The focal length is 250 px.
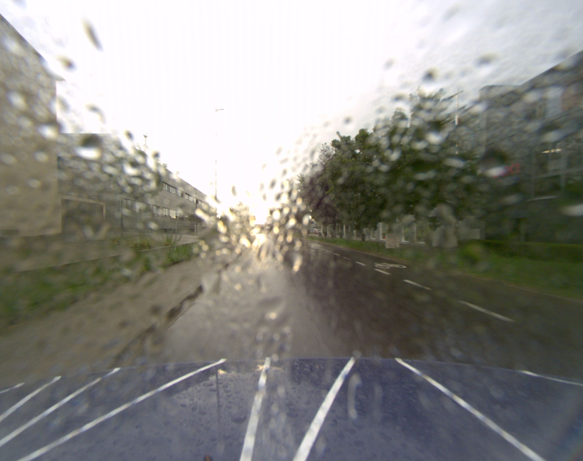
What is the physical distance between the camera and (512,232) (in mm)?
14588

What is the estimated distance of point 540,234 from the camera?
42.8ft

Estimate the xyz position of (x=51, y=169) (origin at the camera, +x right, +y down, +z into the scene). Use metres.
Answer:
(-15.59, -3.92, 14.97)

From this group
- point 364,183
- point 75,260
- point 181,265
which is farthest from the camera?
point 364,183

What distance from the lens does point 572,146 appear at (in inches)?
536

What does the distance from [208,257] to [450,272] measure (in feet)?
35.7

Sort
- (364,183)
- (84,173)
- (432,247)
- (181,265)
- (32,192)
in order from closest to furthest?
(181,265) → (364,183) → (32,192) → (432,247) → (84,173)

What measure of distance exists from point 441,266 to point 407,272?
1136 millimetres

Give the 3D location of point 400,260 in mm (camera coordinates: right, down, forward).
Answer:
(4609, 1295, 11412)

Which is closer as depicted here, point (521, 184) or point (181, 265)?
point (181, 265)

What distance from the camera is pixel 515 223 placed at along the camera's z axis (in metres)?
16.2

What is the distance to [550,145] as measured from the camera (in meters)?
12.8

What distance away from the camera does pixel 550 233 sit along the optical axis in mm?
12622

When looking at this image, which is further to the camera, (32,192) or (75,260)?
(32,192)

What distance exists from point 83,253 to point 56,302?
5.74 m

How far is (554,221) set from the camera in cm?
1249

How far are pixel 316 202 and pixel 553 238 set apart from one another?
1777cm

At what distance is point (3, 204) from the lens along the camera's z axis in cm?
1188

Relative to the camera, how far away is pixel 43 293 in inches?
168

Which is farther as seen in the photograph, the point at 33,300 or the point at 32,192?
the point at 32,192

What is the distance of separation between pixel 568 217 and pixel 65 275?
18082mm

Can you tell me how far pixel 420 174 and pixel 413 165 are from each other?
0.47m

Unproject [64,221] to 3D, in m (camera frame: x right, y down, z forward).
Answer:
(-15.64, -0.63, 15.95)
